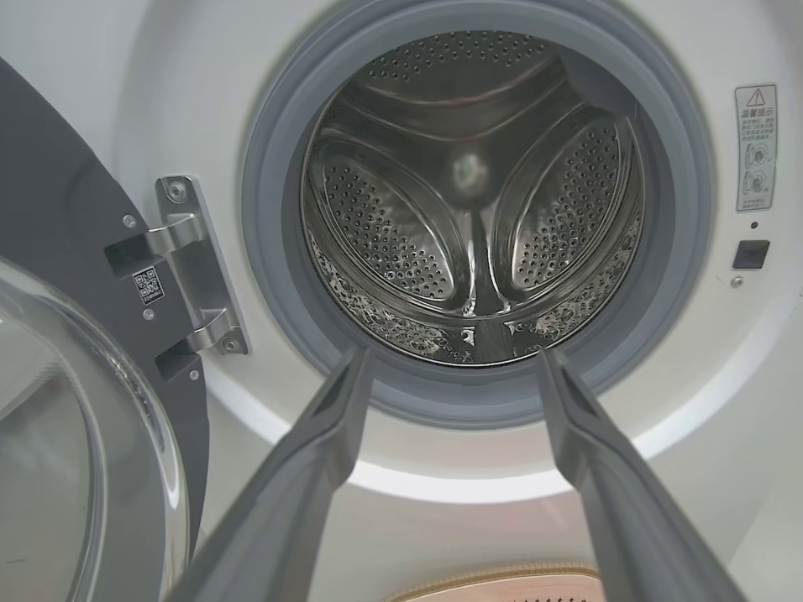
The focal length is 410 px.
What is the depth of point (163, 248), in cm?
24.8
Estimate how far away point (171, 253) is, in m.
0.278
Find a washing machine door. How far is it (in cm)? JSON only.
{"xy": [7, 207], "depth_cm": 15.2}
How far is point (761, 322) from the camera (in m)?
0.271
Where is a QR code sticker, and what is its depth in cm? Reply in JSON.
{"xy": [149, 285], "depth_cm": 23.7}
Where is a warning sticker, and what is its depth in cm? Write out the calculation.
Pixel: (756, 146)
Endpoints: (756, 86), (757, 210)
Apparent size = sqrt((757 - 756)**2 + (210 - 86)**2) = 124 px
Physical size ~ 6.8 cm
Depth = focal length * physical size / apparent size = 410 * 6.8 / 124 = 22.5 cm
